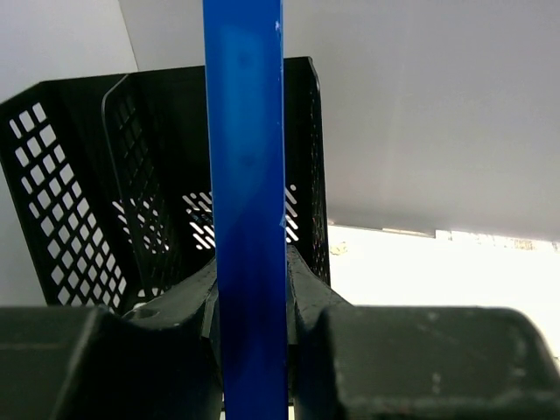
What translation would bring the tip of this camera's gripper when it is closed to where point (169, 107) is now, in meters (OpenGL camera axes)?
(-0.097, 0.121, -0.186)

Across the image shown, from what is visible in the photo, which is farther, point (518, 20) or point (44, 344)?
point (518, 20)

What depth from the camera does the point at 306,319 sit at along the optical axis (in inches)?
2.69

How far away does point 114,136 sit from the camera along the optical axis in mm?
273

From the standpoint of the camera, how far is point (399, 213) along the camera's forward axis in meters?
0.538

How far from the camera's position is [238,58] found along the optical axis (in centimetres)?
7.2

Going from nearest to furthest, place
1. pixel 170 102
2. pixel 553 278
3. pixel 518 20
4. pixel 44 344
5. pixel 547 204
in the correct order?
1. pixel 44 344
2. pixel 170 102
3. pixel 518 20
4. pixel 553 278
5. pixel 547 204

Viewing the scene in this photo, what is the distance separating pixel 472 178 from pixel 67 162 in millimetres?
498

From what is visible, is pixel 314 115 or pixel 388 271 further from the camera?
pixel 388 271

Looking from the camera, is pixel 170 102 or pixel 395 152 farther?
pixel 395 152

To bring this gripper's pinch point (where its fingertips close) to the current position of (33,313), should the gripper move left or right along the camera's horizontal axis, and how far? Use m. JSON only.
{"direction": "left", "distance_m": 0.018}

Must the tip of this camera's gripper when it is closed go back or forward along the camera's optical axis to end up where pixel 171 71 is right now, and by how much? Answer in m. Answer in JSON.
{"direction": "forward", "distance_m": 0.166}

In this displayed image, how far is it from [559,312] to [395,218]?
23.1 centimetres

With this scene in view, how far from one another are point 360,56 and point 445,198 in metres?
0.239

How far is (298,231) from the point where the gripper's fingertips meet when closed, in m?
0.271

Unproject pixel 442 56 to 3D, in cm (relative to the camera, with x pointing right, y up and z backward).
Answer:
(19.7, 18.3, -39.7)

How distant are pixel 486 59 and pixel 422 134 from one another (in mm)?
108

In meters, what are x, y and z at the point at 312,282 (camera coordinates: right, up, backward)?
(0.011, -0.020, -0.098)

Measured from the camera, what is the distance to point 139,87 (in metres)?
0.318

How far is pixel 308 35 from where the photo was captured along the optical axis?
1.393 feet

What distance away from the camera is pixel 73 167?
1.123ft

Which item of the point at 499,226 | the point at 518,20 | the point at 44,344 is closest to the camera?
the point at 44,344

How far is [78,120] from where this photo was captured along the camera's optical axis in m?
0.334

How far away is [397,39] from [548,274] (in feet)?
1.145

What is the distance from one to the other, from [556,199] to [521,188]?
46 millimetres

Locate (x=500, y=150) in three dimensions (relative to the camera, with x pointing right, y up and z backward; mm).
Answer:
(294, 82, -440)

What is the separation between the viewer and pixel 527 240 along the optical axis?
0.494m
